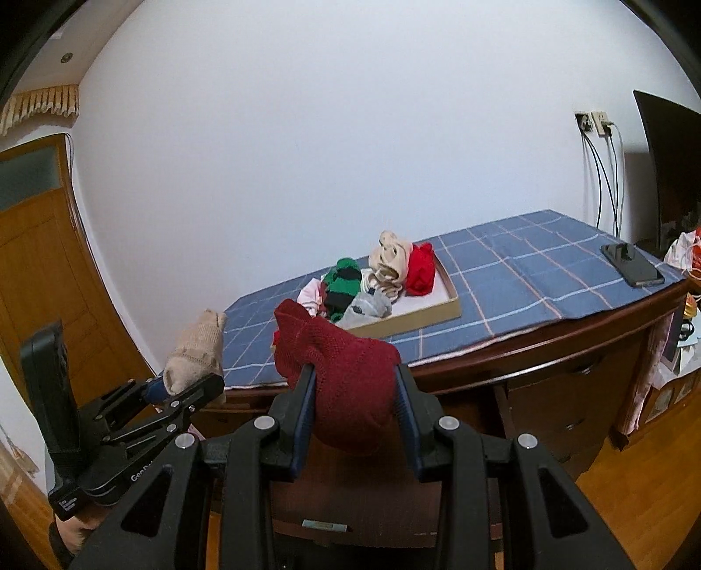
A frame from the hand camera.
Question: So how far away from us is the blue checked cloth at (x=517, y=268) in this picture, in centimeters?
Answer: 42.2 centimeters

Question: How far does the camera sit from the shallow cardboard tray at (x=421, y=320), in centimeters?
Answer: 37.5 centimeters

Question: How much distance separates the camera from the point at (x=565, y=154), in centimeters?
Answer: 61.1 centimeters

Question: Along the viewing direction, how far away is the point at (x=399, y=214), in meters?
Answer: 0.764 meters

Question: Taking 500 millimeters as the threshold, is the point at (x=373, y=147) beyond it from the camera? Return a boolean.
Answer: true

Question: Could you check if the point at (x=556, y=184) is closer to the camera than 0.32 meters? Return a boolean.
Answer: false

